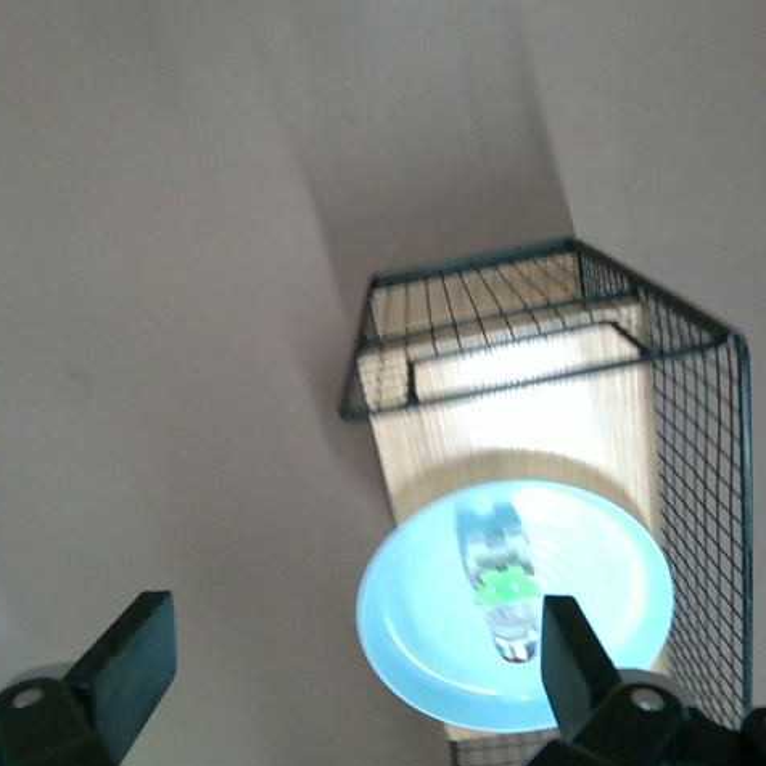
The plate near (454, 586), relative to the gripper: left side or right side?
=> right
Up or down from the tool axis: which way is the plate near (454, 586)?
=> down
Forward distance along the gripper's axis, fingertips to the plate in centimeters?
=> 21.4
